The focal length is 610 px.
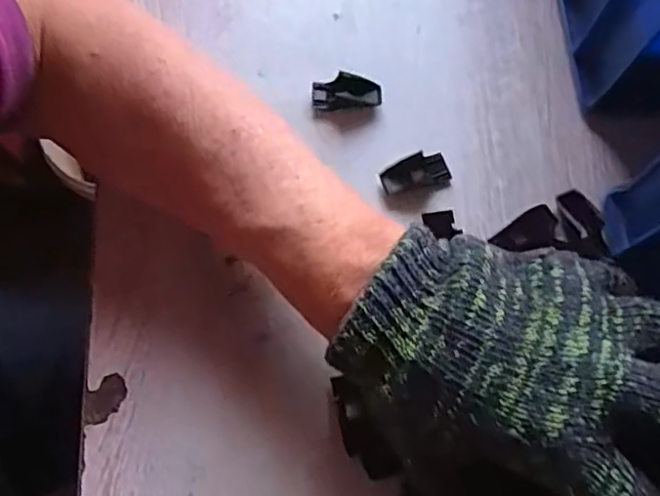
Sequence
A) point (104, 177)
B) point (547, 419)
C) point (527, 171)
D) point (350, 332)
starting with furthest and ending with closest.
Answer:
point (527, 171) > point (104, 177) > point (350, 332) > point (547, 419)

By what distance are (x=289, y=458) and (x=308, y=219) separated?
129mm

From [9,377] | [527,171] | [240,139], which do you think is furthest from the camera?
[9,377]

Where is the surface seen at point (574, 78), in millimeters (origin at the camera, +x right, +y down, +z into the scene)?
(155, -107, 384)

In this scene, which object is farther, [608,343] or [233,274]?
[233,274]

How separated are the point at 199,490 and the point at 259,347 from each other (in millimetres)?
78

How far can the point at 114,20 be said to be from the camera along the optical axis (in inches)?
11.16

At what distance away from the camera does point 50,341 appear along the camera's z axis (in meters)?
0.513

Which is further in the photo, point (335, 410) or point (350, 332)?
point (335, 410)

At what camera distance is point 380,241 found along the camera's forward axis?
271 millimetres

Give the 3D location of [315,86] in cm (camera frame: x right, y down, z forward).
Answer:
(-0.9, -9.9, 37.1)

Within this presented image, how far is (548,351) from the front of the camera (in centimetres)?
22.4

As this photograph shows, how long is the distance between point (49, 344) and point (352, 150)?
0.322 metres

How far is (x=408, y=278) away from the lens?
25.4 centimetres

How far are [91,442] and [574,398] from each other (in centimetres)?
23.3

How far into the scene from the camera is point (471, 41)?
1.291 ft

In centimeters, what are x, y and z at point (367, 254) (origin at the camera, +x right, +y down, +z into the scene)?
(1.7, 0.3, 26.8)

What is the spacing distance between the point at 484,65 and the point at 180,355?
258 mm

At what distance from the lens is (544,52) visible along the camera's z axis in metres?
0.392

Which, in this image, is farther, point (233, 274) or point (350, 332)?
point (233, 274)

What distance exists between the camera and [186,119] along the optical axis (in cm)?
27.4

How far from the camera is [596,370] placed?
0.730ft

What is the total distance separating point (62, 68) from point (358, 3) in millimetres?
204
